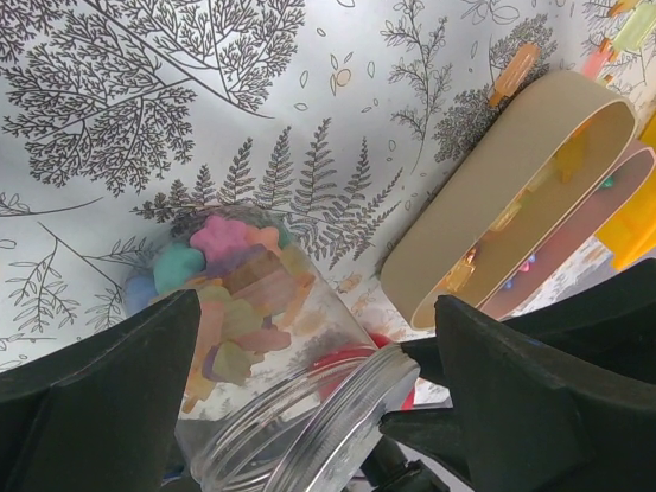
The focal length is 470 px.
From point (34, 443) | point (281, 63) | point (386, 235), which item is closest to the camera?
point (34, 443)

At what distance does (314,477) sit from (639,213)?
45.8 centimetres

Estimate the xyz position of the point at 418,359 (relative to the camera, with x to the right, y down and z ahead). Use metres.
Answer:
(0.041, 0.052, 0.212)

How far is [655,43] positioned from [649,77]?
0.134 ft

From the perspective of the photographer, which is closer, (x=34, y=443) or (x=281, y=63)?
(x=34, y=443)

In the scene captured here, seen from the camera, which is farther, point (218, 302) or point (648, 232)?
point (648, 232)

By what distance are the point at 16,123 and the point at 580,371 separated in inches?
6.20

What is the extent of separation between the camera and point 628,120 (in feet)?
0.933

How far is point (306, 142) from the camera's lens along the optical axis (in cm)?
20.5

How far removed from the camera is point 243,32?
0.154 metres

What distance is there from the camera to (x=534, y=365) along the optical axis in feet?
0.285

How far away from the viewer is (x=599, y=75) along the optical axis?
310mm

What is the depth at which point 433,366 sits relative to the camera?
21.4 cm

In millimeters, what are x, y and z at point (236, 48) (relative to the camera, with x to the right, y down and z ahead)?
(-31, -67, 156)

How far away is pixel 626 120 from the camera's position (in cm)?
28.5

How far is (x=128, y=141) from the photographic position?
0.158 meters

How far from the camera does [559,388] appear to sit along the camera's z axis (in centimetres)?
7.5

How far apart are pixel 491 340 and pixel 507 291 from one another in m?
0.380

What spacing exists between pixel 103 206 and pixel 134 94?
4.6 cm

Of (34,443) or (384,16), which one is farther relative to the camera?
(384,16)

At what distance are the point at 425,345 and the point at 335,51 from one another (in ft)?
0.428

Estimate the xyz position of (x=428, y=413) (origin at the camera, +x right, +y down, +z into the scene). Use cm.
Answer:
(4.0, 6.6, 18.4)

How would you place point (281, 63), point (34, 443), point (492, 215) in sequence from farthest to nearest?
point (492, 215) → point (281, 63) → point (34, 443)
